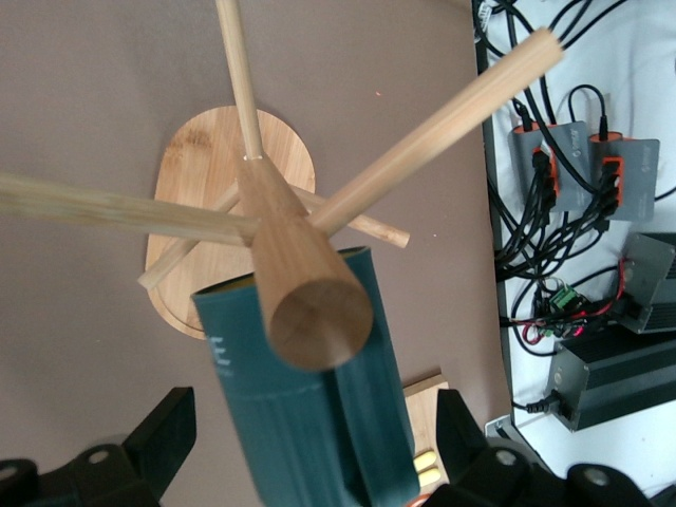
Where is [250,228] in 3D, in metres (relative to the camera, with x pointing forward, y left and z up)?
(0.120, 0.027, 0.009)

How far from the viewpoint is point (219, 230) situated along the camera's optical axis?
11.2 centimetres

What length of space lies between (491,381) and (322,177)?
0.362m

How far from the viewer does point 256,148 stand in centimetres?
24.3

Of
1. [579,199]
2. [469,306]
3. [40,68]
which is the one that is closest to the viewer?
[40,68]

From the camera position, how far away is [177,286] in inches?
14.44

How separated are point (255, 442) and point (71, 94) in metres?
0.305

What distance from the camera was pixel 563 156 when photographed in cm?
38.6

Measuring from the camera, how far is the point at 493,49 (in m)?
0.375

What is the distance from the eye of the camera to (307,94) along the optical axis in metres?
0.344

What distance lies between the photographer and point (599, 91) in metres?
0.430

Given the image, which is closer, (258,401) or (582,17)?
(258,401)

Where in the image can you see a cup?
(312,427)

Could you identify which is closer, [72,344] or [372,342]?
[372,342]

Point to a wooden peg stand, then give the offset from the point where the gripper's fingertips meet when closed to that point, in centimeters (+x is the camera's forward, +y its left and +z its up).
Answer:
(303,302), offset (-7.4, -0.2, 5.2)

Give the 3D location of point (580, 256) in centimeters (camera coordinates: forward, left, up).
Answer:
(51.4, -30.2, 0.2)

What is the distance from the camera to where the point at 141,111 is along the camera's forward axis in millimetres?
315

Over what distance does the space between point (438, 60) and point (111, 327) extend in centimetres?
38.4

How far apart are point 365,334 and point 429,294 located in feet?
1.236
